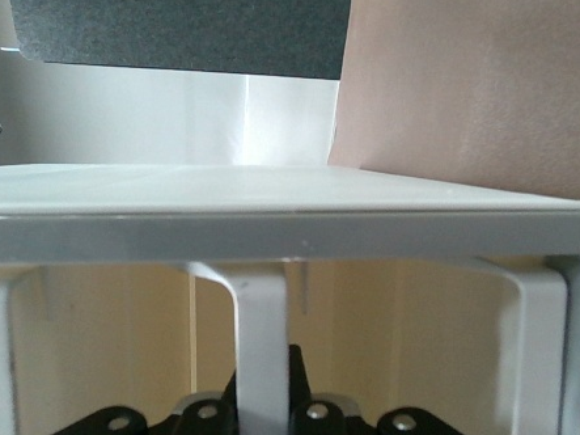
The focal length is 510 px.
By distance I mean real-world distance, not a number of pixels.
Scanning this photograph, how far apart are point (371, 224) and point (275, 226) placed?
0.021 m

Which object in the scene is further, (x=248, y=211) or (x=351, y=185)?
(x=351, y=185)

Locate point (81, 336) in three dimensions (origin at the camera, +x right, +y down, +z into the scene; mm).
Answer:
(-64, 36, 159)

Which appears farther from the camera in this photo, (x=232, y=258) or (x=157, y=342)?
(x=157, y=342)

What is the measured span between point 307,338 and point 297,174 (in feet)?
0.387

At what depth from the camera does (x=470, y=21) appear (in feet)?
0.767

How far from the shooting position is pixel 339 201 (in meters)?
0.111

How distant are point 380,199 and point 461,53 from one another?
0.543 ft

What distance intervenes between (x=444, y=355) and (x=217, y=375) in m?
0.161

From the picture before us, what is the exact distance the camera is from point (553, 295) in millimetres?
125

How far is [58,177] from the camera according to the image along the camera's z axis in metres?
0.215

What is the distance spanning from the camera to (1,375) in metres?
0.116

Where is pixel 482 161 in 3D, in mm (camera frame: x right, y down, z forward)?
(85, -25, 220)

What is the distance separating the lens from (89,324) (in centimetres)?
16.6

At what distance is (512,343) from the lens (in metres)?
0.133

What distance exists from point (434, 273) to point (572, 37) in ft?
0.327

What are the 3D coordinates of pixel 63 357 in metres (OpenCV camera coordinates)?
(-0.064, 0.039, 0.145)

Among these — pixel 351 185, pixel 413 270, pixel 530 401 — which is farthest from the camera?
pixel 413 270

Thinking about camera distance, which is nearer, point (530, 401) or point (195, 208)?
point (195, 208)

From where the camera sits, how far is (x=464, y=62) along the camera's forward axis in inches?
9.49

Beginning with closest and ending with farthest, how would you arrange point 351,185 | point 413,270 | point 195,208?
point 195,208 < point 351,185 < point 413,270

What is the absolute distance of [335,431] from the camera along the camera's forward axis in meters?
0.112

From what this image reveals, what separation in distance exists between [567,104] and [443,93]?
0.110 m
